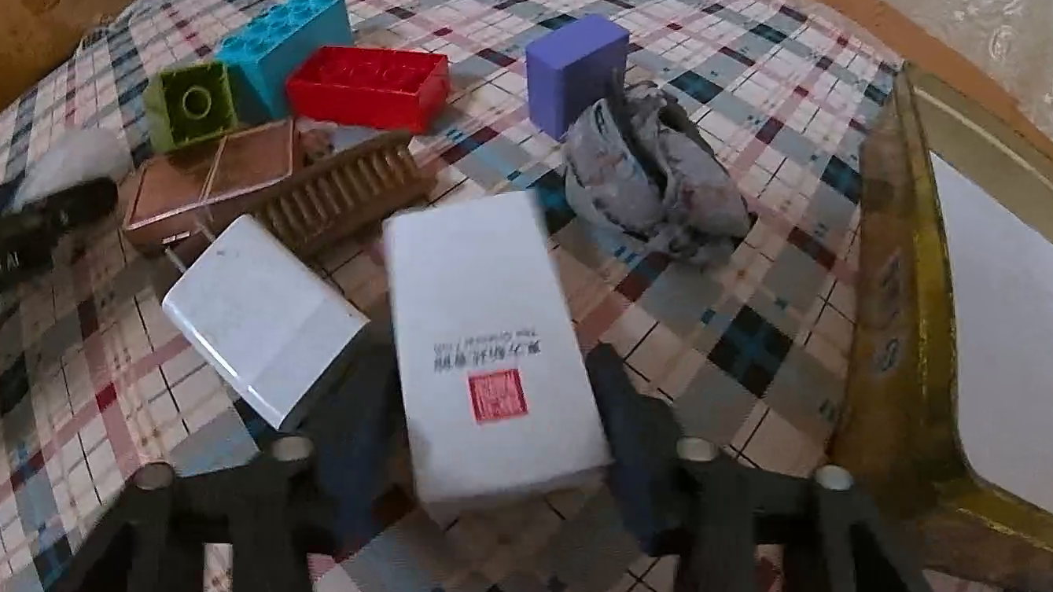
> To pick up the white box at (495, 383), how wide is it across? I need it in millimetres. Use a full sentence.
From the image, the width of the white box at (495, 383) is estimated at 39 millimetres.
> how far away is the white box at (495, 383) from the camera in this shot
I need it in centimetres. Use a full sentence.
From where the picture was taken, the white box at (495, 383) is about 9.8 centimetres away.
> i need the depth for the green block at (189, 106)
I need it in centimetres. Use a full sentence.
The camera sees the green block at (189, 106) at a depth of 16.1 centimetres.
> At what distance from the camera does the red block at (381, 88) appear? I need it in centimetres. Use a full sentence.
Along the camera's viewing axis, the red block at (381, 88) is 18.7 centimetres out.
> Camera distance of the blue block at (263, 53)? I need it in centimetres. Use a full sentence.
The distance from the camera to the blue block at (263, 53) is 17.3 centimetres.
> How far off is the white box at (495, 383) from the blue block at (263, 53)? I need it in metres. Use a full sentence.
The actual distance between the blue block at (263, 53) and the white box at (495, 383) is close to 0.159 metres.
